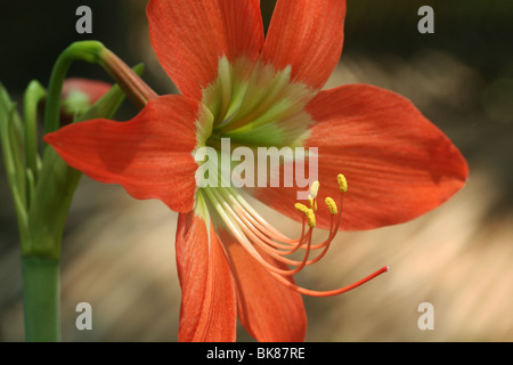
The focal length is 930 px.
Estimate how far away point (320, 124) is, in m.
0.411
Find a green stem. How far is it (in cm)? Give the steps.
Position in the image: (32, 126)
Edges: (27, 204), (33, 81)
Size in the image = √((33 - 27)² + (204 - 81)²) = 123 px
Real size ≈ 5.6 cm
Distance from the camera = focal length · real size / size in the image = 930 · 5.6 / 123 = 42.3 cm
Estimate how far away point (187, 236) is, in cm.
36.7
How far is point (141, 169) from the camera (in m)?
0.348
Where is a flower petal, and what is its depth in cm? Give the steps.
Position in the image: (375, 157)
Edges: (307, 146), (466, 171)
Size in the image = √((466 - 307)² + (171 - 146)²) = 161 px
Real size ≈ 7.0 cm
Distance from the camera = focal length · real size / size in the image = 930 · 7.0 / 161 = 40.4 cm
